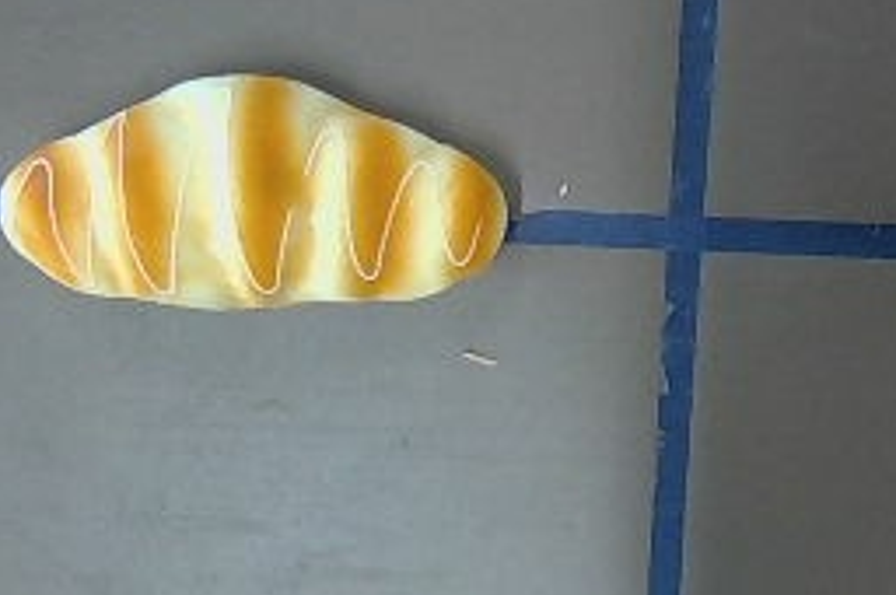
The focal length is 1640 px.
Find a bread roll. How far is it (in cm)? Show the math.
Pixel: (236, 190)
Edges: (1, 190), (502, 190)
Size in pixels = 502 − 1 = 501 px
True size ≈ 13.3 cm
Depth = focal length × true size / size in pixels = 1640 × 13.3 / 501 = 43.5 cm
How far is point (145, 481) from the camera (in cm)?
48.2
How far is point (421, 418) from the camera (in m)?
0.476
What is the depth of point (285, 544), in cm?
48.7
